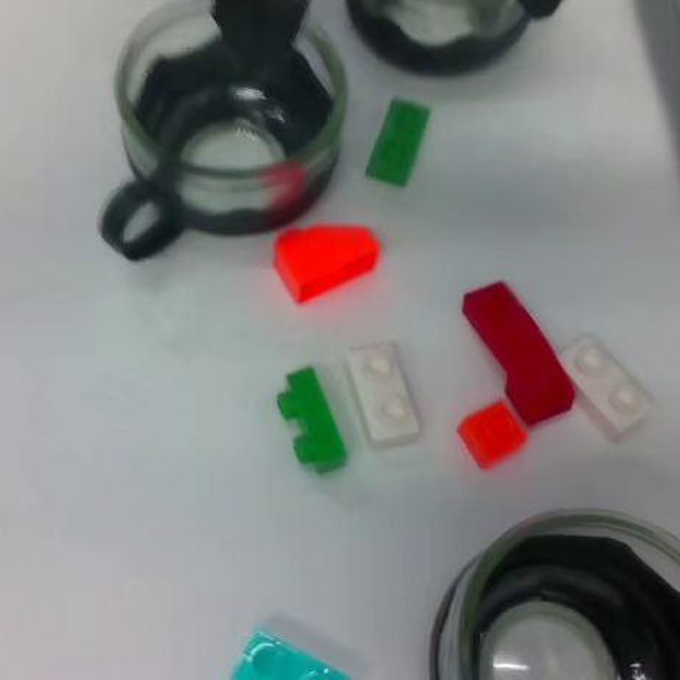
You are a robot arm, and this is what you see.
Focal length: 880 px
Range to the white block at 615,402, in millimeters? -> 288 mm
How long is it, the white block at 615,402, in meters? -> 0.03 m
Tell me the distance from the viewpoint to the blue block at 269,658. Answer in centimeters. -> 25 cm
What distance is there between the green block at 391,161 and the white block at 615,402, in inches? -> 5 in
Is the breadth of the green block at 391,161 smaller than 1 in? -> yes
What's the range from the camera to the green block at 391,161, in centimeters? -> 33 cm
